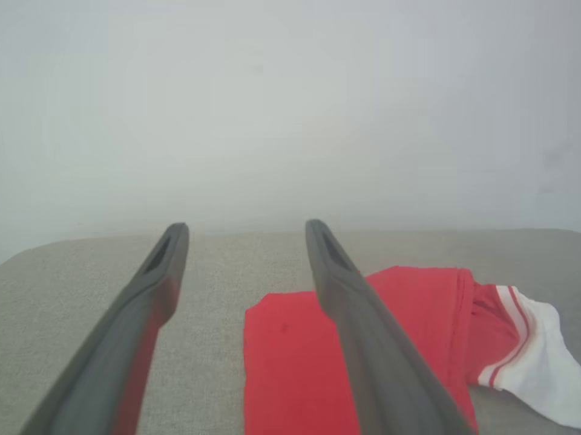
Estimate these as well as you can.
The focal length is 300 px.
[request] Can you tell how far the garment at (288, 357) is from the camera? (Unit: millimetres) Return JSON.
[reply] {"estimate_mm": 275}
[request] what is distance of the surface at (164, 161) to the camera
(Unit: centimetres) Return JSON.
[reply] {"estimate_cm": 57.1}
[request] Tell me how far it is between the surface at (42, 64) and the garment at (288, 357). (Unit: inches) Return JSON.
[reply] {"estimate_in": 23.9}
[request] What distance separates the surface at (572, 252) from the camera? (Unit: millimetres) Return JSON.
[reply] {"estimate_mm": 537}
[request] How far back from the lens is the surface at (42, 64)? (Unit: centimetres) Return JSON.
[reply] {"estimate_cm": 45.2}
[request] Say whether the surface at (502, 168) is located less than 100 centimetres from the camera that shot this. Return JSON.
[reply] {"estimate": true}
